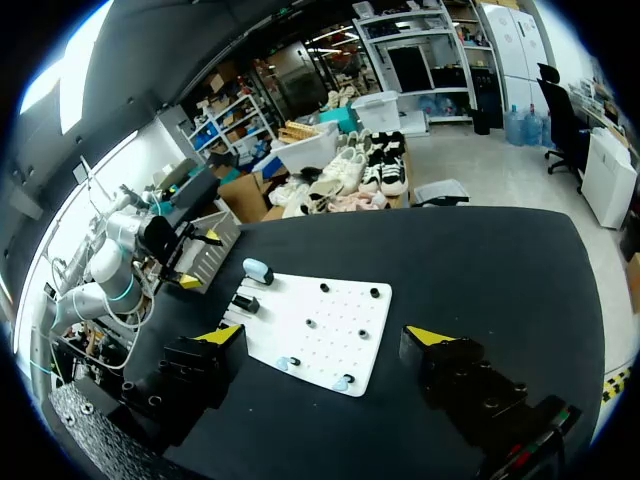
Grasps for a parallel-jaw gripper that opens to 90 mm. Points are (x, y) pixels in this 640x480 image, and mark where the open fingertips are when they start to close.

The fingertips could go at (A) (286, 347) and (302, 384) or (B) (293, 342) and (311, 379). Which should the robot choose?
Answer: A

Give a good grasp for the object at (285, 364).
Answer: [[289, 354], [291, 379]]

